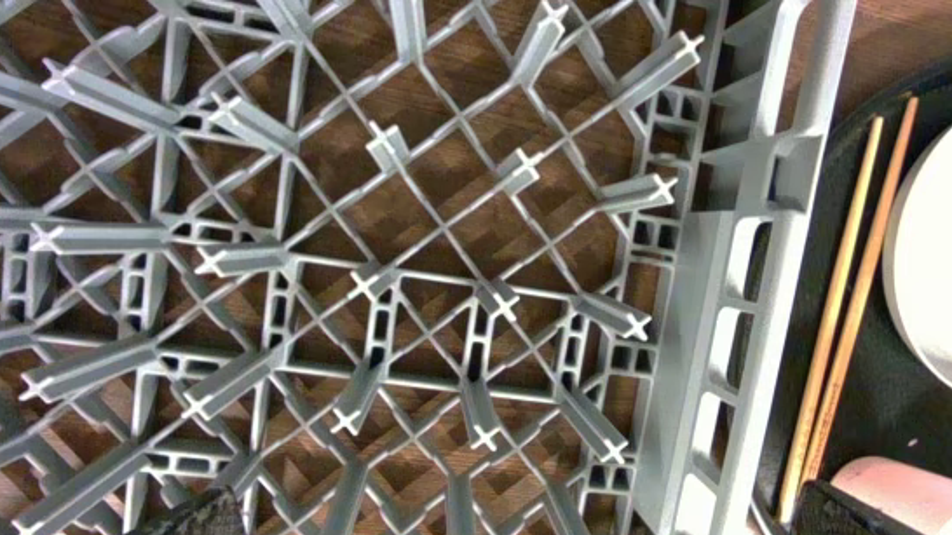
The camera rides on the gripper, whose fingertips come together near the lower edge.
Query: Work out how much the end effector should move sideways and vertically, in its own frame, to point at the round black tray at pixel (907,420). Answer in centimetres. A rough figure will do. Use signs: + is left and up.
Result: [-24, -14]
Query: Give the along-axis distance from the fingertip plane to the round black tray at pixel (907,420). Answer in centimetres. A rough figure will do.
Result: 22
